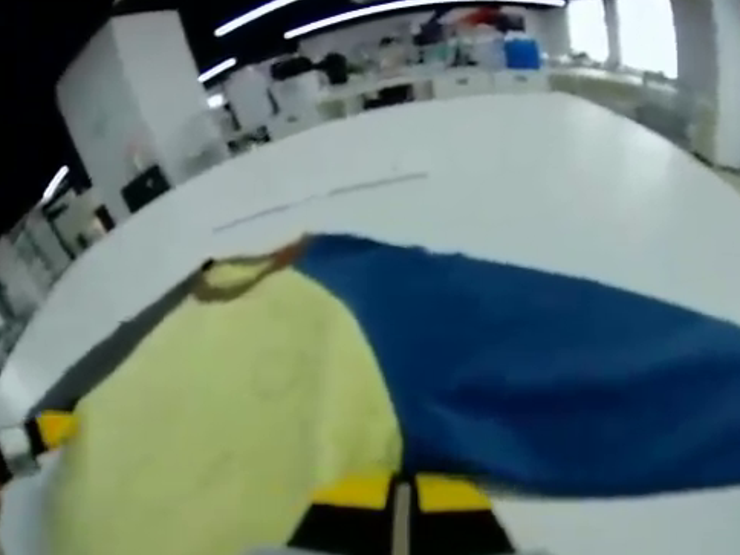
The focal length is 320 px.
Is the collar near x=239, y=275 less than 19 inches from the camera?
Yep

In this picture, how far from the camera is the point at x=577, y=176? Measure in inches.
10.9

Depth-wise, how much farther is the point at x=514, y=80 than the point at x=217, y=441? Measure in inches.
62.5

How far off is the collar near x=239, y=275 from the point at x=294, y=158? Measure in inches.
16.3

For my depth test, please say which of the point at x=311, y=404 and the point at x=424, y=430 is the farther object.
point at x=311, y=404

Please verify whether the lens is less than 40 inches from the point at x=294, y=158.
Yep

Distance from camera to the point at x=453, y=60: does it exceed 70 inches?
Yep

